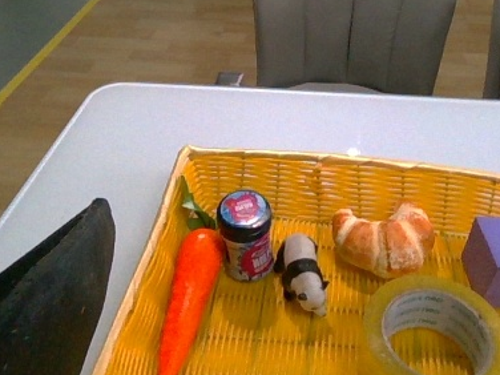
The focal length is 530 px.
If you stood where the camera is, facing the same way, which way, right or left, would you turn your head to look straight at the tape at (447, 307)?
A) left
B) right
B)
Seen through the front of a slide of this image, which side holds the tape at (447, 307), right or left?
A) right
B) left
A)
